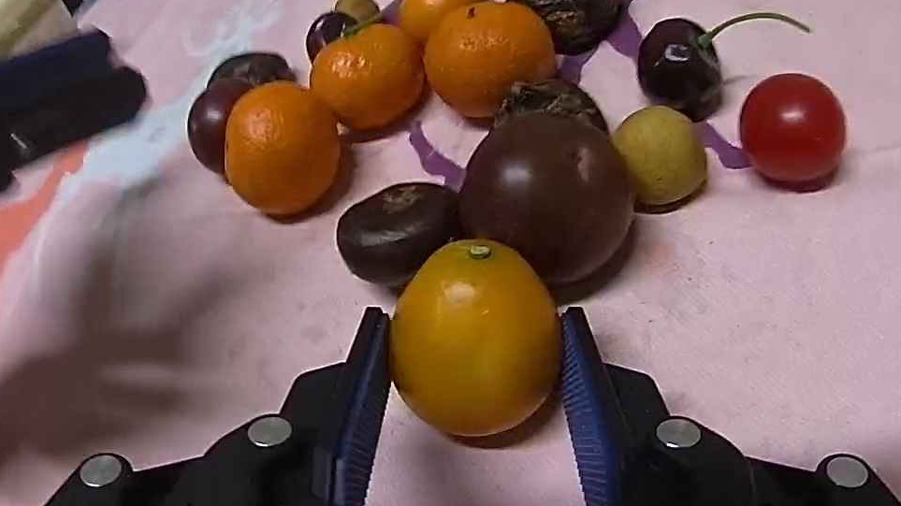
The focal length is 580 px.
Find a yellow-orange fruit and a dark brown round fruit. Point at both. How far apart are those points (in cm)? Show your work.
Yellow-orange fruit: at (475, 338), depth ≈ 10.4 cm
Dark brown round fruit: at (396, 232), depth ≈ 14.3 cm
Difference in the image plane ≈ 2.6 cm
Depth difference = 14.3 − 10.4 = 3.9 cm
Distance = √(difference in the image plane² + depth difference²) = √(2.6² + 3.9²) = 4.7 cm
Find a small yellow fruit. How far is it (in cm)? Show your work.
Pixel: (661, 157)
Opposite edges: (643, 109), (682, 201)
Span in pixels = √((682 − 643)² + (201 − 109)²) = 100 px
Actual span ≈ 2.6 cm
Depth = focal length × actual span / span in pixels = 580 × 2.6 / 100 = 15.1 cm
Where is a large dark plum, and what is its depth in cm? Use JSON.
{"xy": [548, 197], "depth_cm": 12.1}
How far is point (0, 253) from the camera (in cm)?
27.8
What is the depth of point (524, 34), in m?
0.180
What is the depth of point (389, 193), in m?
0.157
